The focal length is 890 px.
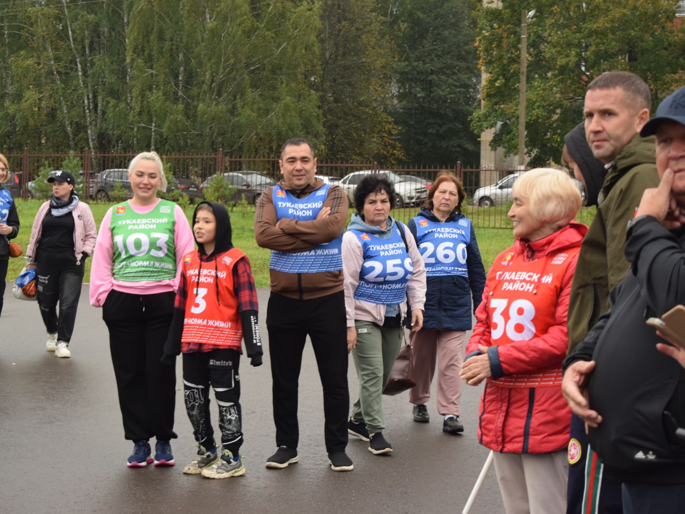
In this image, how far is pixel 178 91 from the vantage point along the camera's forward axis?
139 feet

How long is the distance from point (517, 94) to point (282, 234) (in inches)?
1336

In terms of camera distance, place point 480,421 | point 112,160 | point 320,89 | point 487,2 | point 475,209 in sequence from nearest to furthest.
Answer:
point 480,421 < point 475,209 < point 112,160 < point 487,2 < point 320,89

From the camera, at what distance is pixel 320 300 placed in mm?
5836

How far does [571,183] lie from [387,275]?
8.50 ft

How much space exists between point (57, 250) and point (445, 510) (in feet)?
19.7

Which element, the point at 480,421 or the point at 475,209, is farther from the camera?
the point at 475,209

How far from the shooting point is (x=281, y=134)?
4215 centimetres

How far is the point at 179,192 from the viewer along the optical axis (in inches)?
911

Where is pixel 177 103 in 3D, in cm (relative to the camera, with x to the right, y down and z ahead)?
(-790, -735, 4241)

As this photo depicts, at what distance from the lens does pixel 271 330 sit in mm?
5944

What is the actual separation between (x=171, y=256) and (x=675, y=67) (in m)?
33.3

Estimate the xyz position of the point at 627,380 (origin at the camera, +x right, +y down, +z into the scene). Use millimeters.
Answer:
(841, 365, 2614)

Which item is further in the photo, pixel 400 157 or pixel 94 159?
pixel 400 157

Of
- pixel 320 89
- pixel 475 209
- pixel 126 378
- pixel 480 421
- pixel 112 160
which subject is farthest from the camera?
pixel 320 89

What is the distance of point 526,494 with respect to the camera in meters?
3.93

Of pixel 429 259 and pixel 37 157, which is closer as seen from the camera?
pixel 429 259

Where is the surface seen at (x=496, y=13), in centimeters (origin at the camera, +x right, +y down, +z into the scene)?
(658, -1041, 3793)

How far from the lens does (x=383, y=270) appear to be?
6.39 meters

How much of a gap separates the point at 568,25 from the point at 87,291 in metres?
28.2

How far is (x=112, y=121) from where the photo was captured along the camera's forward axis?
4262cm

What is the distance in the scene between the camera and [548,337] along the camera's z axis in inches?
150

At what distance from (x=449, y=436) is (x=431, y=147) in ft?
172
